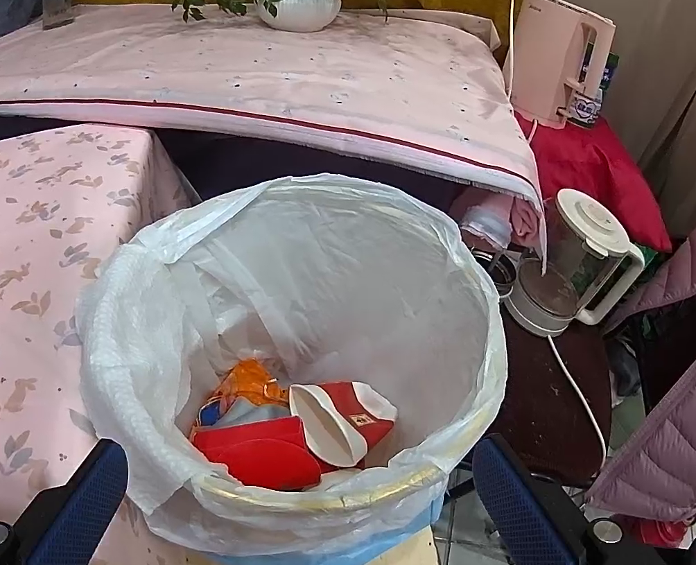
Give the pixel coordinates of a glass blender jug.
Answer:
(576, 267)

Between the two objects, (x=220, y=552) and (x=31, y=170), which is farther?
(x=31, y=170)

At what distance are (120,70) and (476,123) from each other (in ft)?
1.51

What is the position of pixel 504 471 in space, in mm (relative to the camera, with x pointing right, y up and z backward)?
(38, -43, -89)

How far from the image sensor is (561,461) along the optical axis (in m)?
0.52

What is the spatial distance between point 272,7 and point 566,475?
0.89 meters

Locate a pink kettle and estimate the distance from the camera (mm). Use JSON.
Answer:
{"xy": [561, 59], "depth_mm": 607}

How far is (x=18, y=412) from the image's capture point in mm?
178

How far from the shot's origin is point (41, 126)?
44.8 centimetres

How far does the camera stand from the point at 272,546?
188 mm

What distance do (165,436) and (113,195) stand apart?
0.24 m

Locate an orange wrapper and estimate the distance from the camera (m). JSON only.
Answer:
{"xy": [247, 380], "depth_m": 0.420}

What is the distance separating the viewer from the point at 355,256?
0.36 m

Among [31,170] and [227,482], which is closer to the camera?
[227,482]

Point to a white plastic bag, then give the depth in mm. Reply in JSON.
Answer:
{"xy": [480, 301], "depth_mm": 275}

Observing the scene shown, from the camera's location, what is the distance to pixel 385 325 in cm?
38.1

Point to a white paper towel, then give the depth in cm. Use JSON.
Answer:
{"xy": [132, 356], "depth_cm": 21.2}

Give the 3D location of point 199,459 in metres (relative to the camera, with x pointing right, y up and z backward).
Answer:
(-0.068, -0.081, -0.178)

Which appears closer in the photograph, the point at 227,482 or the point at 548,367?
the point at 227,482

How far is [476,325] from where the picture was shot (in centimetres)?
27.6

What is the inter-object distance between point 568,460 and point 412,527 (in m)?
0.41

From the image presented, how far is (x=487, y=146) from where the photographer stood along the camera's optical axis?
0.40m
